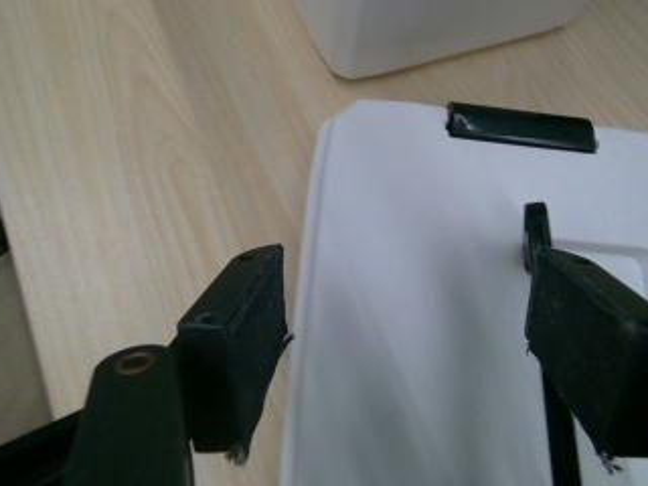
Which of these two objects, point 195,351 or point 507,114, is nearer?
point 195,351

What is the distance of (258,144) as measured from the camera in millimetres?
210

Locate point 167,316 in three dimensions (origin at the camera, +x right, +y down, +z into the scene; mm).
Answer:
(-61, 29, 180)

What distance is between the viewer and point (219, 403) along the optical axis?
0.073 m

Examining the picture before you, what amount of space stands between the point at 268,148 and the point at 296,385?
0.110 m

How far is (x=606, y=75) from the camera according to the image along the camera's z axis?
240 millimetres

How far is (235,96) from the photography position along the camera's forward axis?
0.219 meters

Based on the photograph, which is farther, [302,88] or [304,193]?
[302,88]

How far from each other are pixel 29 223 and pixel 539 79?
259 mm

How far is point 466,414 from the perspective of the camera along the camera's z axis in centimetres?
14.6

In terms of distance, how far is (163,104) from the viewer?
21.5cm

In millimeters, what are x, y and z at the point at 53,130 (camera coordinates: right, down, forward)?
(-120, -50, 207)

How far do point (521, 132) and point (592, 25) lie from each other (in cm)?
13.5

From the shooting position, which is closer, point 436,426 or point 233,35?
point 436,426

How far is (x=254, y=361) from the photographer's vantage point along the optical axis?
8.2 cm

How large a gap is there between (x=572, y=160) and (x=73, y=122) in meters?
0.223

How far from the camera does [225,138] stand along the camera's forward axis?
0.690 ft
